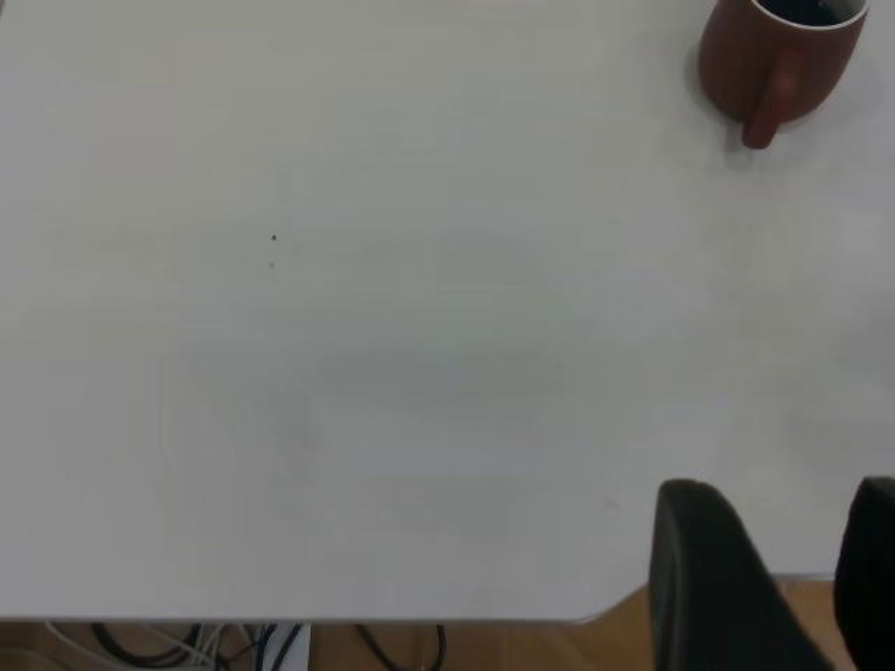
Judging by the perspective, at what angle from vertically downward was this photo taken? 26 degrees.
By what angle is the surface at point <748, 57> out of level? 89 degrees.
